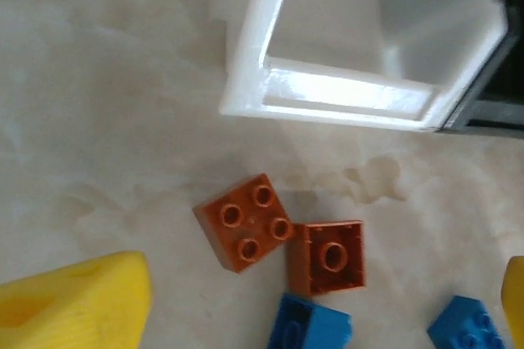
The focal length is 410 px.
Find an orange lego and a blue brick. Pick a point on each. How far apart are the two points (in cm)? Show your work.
Orange lego: at (244, 223), depth ≈ 17.5 cm
Blue brick: at (310, 335), depth ≈ 16.8 cm
Gap across the image ≈ 5.3 cm
Depth gap = 17.5 - 16.8 = 0.7 cm
Straight-line distance = √(gap across the image² + depth gap²) = √(5.3² + 0.7²) = 5.3 cm
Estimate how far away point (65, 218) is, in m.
0.158
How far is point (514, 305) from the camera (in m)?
0.089
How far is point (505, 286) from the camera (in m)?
0.094
